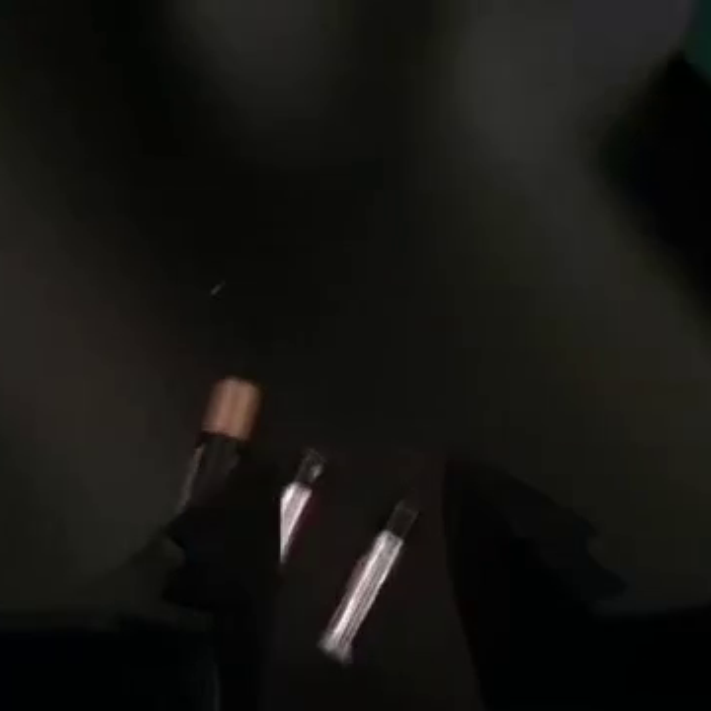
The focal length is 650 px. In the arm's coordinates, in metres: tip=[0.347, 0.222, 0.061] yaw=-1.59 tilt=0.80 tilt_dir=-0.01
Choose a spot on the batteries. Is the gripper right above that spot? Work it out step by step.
Batteries: at (366, 589)
Going straight down, the gripper lands at: (334, 543)
Gap right in the image ≈ 0.008 m
Gap up in the image ≈ -0.012 m
Image right, in the arm's axes = (cos(yaw), sin(yaw)) = (cos(-1.59), sin(-1.59)) = (-0.019, -1.000)
Image up, in the arm's axes = (-sin(yaw), cos(yaw)) = (1.000, -0.019)
Move = gap right × image right + gap up × image up = 0.008 × (-0.019, -1.000) + (-0.012) × (1.000, -0.019) = (-0.012, -0.008) m
Target = tip + move = (0.347, 0.222) + (-0.012, -0.008) = (0.335, 0.214) m
Length of the move = √((-0.012)² + (-0.008)²) = 0.014 m
Lined up (within 0.02 m)? 0.014 < 0.02, so yes
